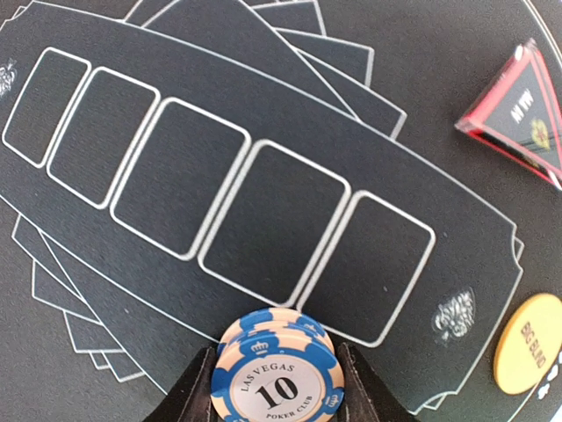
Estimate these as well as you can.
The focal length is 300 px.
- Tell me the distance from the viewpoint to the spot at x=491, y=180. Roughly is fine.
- 95mm.
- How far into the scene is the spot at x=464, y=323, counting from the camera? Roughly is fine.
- It's 95mm away.
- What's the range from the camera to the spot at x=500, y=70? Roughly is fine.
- It's 95mm away.
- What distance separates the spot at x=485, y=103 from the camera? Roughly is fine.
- I'd estimate 91mm.
